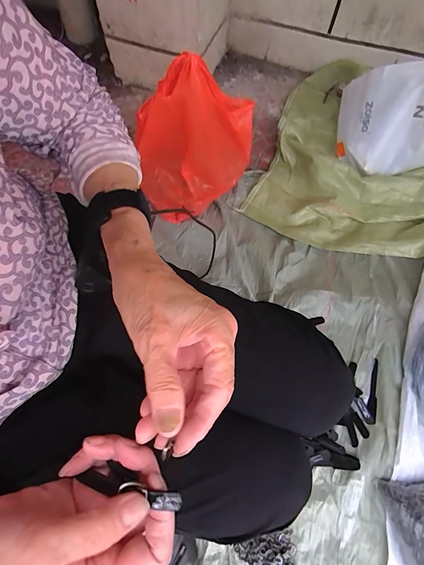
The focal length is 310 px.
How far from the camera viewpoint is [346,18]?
0.848 meters

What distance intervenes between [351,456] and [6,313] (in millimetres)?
678

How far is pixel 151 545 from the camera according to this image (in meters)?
0.194

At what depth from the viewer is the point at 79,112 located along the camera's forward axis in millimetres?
294

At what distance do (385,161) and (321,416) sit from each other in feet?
2.679

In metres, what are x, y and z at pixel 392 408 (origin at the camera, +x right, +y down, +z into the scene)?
(0.380, 0.266, 0.664)

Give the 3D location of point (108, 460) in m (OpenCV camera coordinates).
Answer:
(-0.073, 0.127, 0.224)

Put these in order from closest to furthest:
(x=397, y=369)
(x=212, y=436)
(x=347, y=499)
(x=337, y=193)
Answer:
(x=212, y=436) < (x=347, y=499) < (x=397, y=369) < (x=337, y=193)

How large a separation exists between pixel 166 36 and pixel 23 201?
810 millimetres

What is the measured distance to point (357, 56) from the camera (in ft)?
2.979

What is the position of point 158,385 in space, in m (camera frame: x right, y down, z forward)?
(-0.033, 0.063, 0.192)

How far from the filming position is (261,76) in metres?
0.991

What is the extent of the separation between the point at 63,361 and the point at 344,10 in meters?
1.074

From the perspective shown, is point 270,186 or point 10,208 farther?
point 270,186

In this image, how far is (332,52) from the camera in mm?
922

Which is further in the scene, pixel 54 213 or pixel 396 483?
pixel 396 483

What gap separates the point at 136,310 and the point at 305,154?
80.6cm

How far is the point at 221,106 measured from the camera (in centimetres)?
61.6

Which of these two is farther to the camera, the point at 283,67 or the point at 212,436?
the point at 283,67

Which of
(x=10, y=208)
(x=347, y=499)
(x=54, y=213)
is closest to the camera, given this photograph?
(x=10, y=208)

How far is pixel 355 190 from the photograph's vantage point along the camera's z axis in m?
0.839

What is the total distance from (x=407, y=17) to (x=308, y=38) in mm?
246

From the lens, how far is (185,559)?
22.31 inches
